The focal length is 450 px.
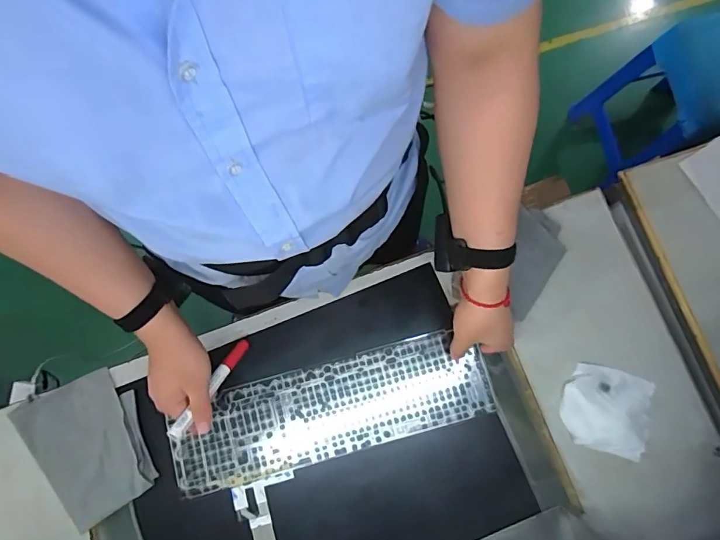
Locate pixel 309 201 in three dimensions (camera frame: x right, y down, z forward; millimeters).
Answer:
(-39, -54, 356)

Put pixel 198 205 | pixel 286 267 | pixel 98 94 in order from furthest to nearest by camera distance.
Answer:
pixel 286 267
pixel 198 205
pixel 98 94

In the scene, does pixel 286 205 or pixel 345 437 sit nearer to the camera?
pixel 286 205

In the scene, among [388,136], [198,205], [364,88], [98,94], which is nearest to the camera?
[98,94]

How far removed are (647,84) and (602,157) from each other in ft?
1.271

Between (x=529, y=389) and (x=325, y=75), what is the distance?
20.16 inches

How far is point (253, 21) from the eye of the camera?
22.2cm

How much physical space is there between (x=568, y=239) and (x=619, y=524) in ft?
1.230

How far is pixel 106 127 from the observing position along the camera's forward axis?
242 millimetres

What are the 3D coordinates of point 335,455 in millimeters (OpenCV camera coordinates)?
(-32, 246, 602)

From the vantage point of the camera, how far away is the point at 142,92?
23.5 cm

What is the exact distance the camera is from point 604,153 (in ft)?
4.597

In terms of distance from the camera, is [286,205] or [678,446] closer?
[286,205]

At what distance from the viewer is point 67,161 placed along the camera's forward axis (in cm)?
25.0

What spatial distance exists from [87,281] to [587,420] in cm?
60.9

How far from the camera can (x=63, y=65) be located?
8.16 inches

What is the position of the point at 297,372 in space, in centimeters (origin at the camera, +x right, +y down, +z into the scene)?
(-8.4, 13.9, 61.8)

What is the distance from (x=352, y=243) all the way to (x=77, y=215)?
0.264 m

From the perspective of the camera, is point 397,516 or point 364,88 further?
point 397,516

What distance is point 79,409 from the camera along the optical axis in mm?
619

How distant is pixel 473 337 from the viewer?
538 mm

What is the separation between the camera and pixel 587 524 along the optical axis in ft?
1.926

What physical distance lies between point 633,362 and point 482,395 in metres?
0.210
